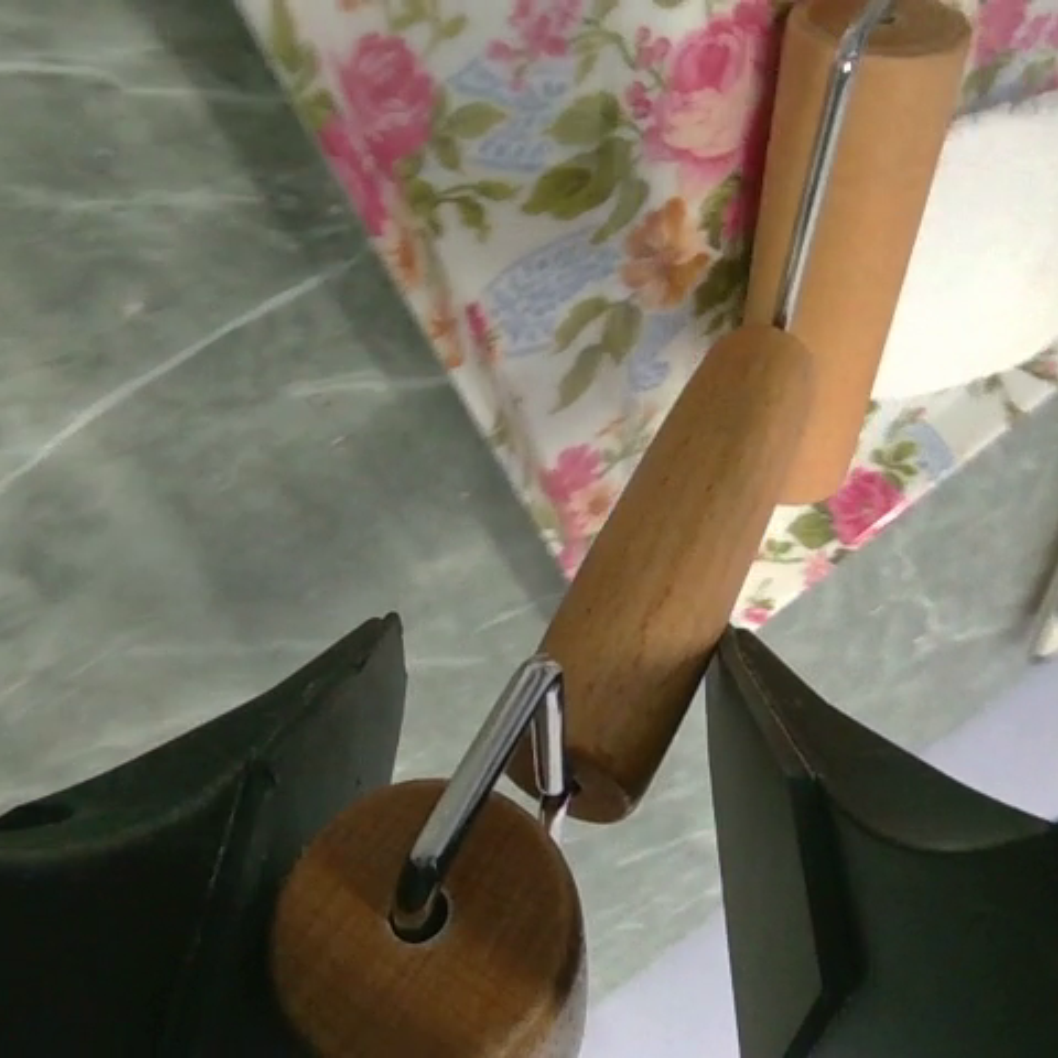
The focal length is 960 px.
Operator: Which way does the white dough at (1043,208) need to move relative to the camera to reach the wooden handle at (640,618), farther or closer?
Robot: closer
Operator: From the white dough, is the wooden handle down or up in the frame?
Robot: down
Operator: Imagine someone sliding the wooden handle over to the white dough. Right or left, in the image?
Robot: right
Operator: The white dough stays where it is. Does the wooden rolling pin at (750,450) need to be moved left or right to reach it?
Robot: right
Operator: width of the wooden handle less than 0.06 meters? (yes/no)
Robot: yes
